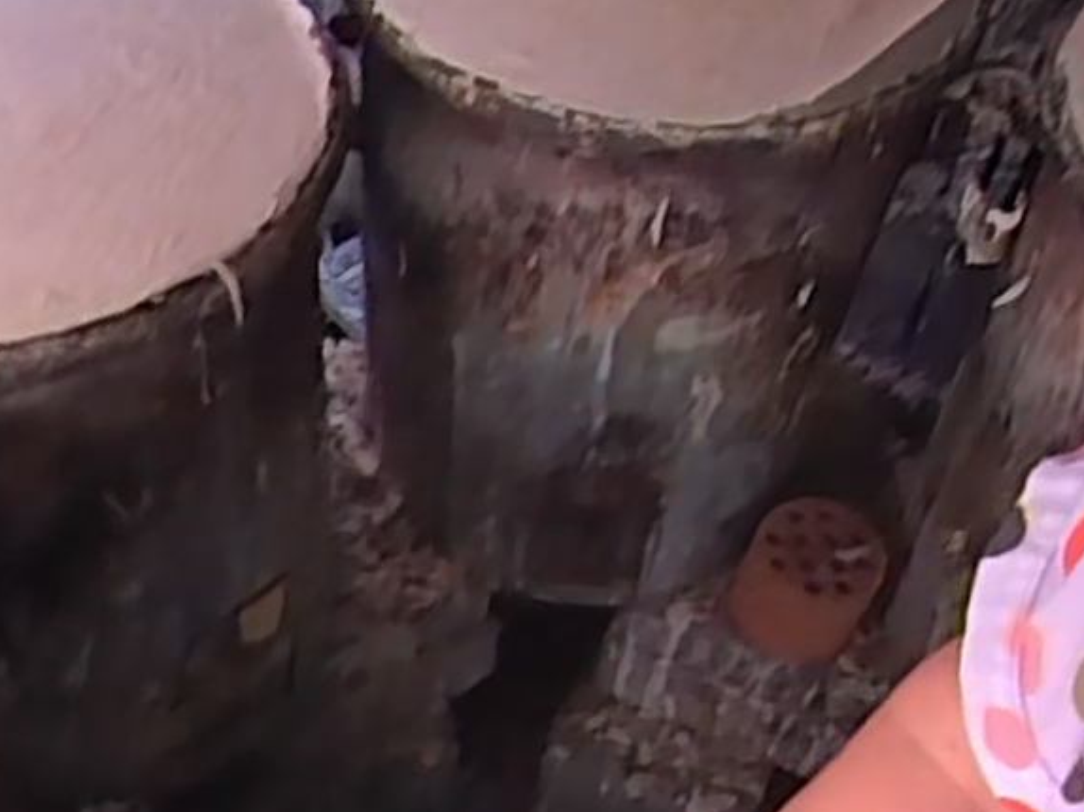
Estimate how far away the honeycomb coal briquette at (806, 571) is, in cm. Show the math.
Edge pixels: (847, 504), (765, 657)
Physical size ≈ 13.6 cm
Size in pixels = √((847 - 765)² + (657 - 504)²) = 174 px
Focal length ≈ 1500 px
Distance = focal length · physical size / size in pixels = 1500 · 13.6 / 174 = 117.2 cm
